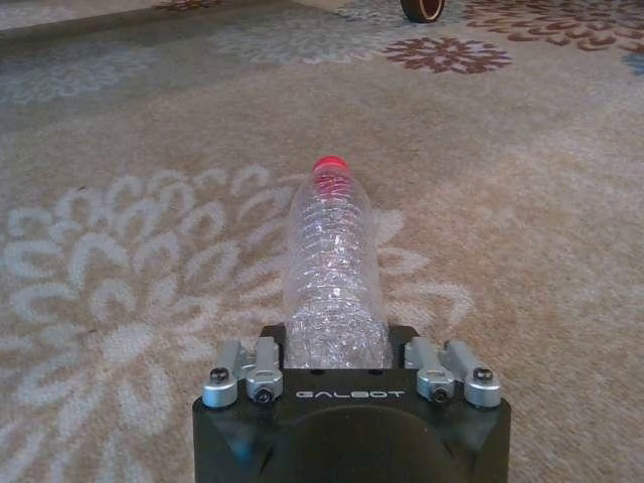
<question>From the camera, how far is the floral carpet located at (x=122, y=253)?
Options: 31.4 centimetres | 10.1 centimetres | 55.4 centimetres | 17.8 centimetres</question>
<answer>31.4 centimetres</answer>
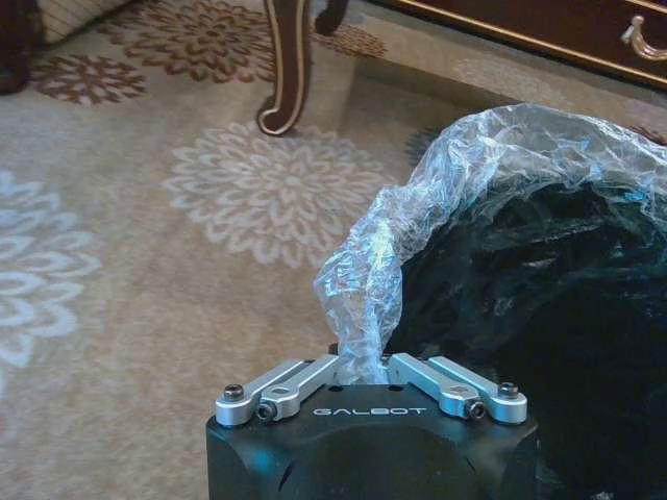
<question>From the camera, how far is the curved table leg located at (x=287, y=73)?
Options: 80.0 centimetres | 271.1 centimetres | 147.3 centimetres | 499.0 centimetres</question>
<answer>80.0 centimetres</answer>
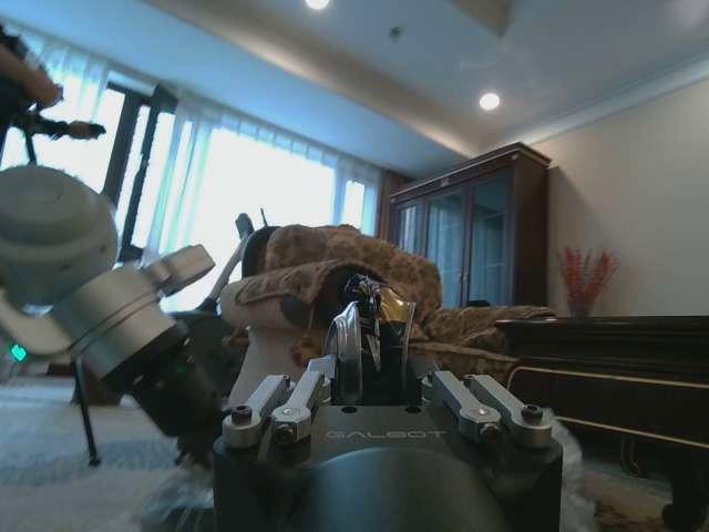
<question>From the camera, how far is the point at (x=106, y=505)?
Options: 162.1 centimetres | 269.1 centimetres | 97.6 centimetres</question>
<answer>97.6 centimetres</answer>
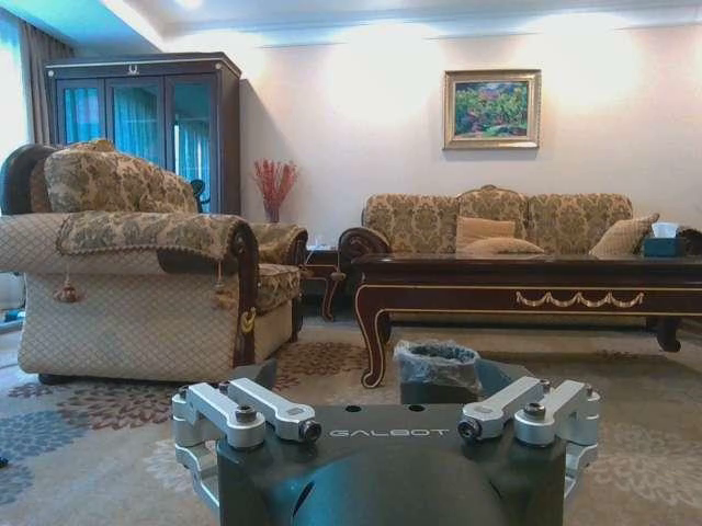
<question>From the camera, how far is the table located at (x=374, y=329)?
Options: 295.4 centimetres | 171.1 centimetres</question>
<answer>171.1 centimetres</answer>
